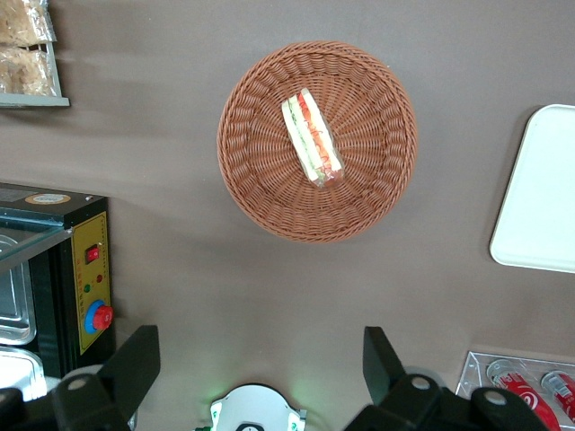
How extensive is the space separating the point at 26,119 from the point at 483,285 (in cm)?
84.2

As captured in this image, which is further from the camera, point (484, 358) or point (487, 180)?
point (484, 358)

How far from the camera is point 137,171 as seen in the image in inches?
23.56

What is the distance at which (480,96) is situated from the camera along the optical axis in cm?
52.9

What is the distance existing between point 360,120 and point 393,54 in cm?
10.7

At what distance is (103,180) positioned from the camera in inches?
23.90

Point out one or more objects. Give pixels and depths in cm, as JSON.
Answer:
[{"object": "red button", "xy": [92, 254], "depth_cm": 58.5}, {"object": "reddish-brown wicker basket", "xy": [376, 180], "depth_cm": 55.6}, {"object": "cream tray", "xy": [538, 197], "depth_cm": 56.7}, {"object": "sandwich", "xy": [312, 137], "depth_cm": 45.2}]

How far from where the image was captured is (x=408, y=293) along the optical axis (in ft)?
2.090

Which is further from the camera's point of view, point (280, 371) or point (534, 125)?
point (280, 371)

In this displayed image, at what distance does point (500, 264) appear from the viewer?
60.7cm

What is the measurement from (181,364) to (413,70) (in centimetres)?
69.5

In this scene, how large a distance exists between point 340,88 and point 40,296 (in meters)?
0.556

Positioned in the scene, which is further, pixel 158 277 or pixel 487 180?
pixel 158 277

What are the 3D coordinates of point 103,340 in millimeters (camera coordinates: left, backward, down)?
(357, -663, 231)

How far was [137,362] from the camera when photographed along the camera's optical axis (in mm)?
128

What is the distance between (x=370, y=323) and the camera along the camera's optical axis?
66.1 centimetres

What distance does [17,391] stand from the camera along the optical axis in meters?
0.109

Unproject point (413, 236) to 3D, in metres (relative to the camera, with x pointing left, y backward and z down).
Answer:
(-0.214, -0.603, 0.028)
